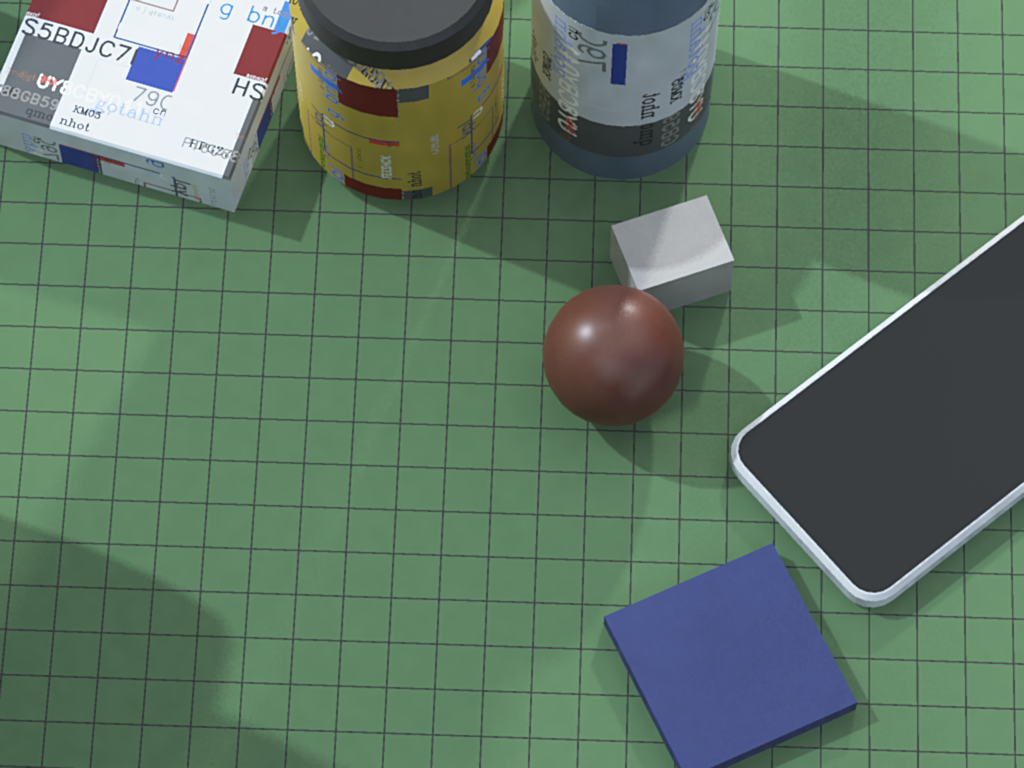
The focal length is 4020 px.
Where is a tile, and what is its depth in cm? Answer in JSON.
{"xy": [730, 662], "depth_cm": 118.8}
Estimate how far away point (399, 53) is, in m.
1.17
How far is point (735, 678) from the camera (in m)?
1.19
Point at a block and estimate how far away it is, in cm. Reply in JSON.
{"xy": [674, 254], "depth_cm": 122.8}
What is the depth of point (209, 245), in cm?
125.2
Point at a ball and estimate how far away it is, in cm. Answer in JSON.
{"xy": [613, 355], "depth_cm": 119.2}
